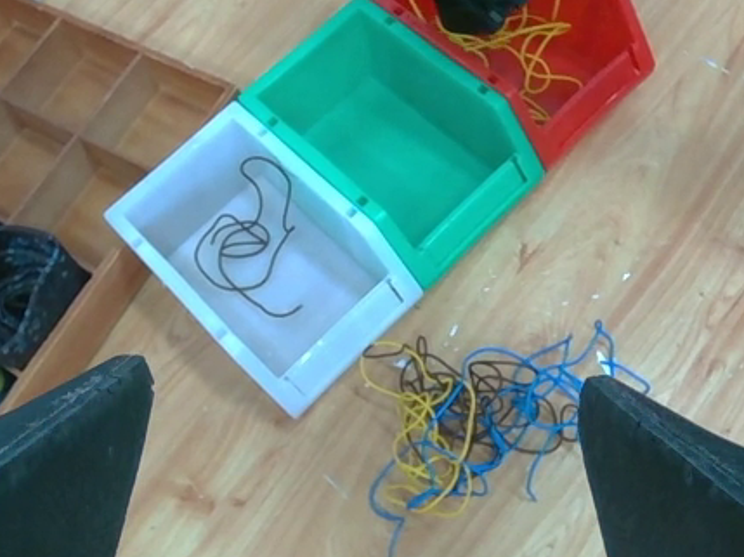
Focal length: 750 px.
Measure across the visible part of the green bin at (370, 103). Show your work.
True size ≈ 18.5 cm
Edge pixels: (311, 38), (495, 224)
Apparent size = √((495 − 311)² + (224 − 38)²) = 262 px
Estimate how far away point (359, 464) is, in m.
0.500
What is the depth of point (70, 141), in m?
0.558
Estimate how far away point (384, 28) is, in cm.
52.9
